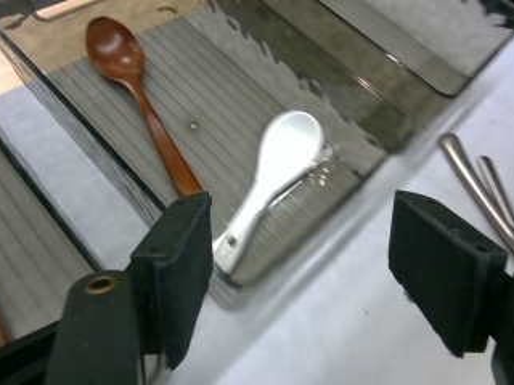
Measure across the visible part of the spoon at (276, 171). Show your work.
Actual size: about 13.4 cm
Edge pixels: (226, 273), (306, 113)
Size in the image = sqrt((306 - 226)^2 + (273 - 113)^2) = 179 px
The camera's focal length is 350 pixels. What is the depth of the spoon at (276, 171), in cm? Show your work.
Distance = focal length * actual size / size in the image = 350 * 13.4 / 179 = 26.2 cm
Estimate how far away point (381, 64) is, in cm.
35.2
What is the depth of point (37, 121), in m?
0.258
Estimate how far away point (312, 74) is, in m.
0.327
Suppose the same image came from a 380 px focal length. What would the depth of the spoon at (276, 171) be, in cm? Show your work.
Distance = focal length * actual size / size in the image = 380 * 13.4 / 179 = 28.4 cm
